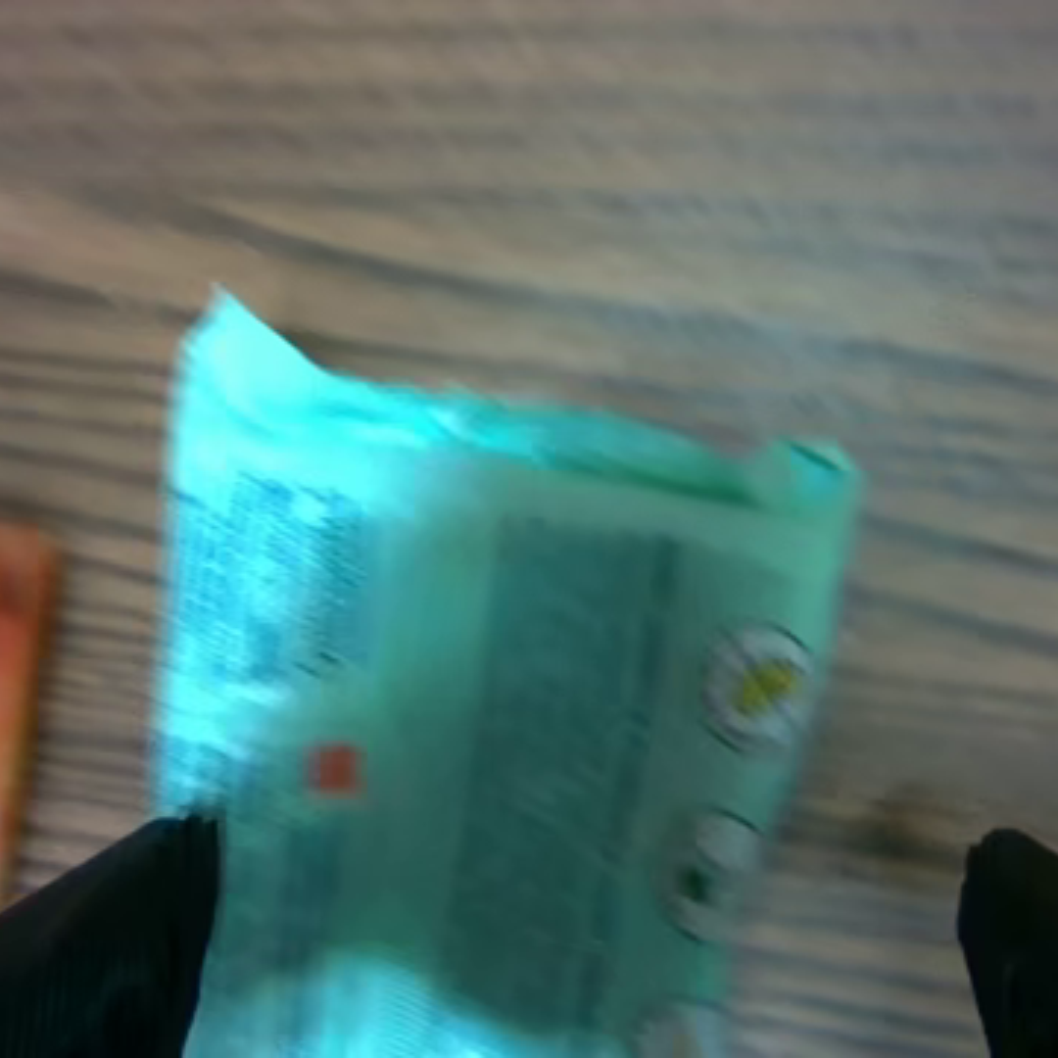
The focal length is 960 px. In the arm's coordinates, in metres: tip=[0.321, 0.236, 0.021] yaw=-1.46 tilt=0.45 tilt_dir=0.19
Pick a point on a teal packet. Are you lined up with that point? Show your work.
Teal packet: at (501, 733)
Where the gripper would land: (594, 856)
Gap right in the image ≈ -0.010 m
Gap up in the image ≈ 0.013 m
Image right, in the arm's axes = (cos(yaw), sin(yaw)) = (cos(-1.46), sin(-1.46)) = (0.111, -0.994)
Image up, in the arm's axes = (-sin(yaw), cos(yaw)) = (0.994, 0.111)
Move = gap right × image right + gap up × image up = -0.010 × (0.111, -0.994) + 0.013 × (0.994, 0.111) = (0.012, 0.011) m
Goal = tip + move = (0.321, 0.236) + (0.012, 0.011) = (0.333, 0.247) m
Distance to move = √(0.012² + 0.011²) = 0.016 m
Lined up (within 0.02 m)? 0.016 < 0.02, so yes
